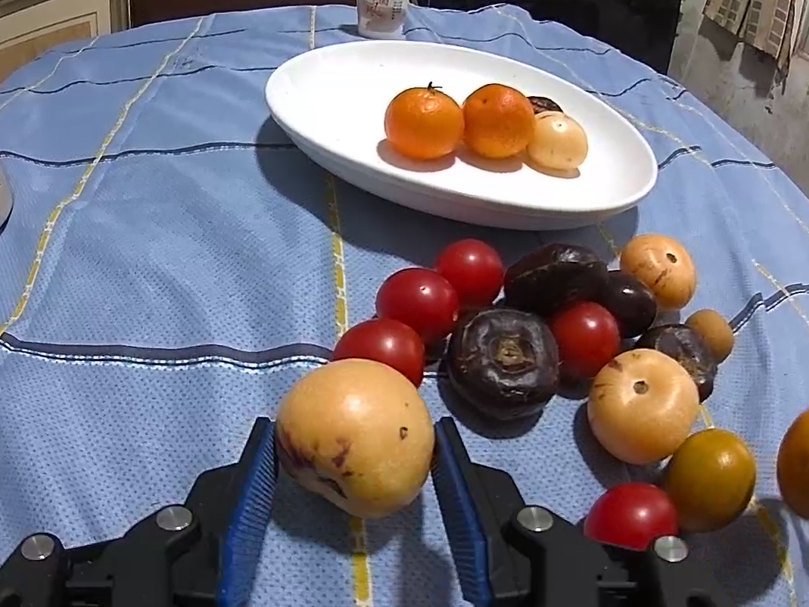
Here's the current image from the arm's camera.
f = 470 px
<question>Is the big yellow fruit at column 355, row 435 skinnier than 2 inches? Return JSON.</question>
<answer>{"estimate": true}</answer>
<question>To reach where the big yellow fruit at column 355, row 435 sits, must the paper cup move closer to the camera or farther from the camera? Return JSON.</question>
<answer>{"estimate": "closer"}</answer>
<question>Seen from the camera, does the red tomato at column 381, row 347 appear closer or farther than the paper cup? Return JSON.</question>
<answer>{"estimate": "closer"}</answer>
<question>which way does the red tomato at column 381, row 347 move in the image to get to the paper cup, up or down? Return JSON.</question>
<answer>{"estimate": "up"}</answer>
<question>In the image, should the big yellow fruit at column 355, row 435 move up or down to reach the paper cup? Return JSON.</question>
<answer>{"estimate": "up"}</answer>
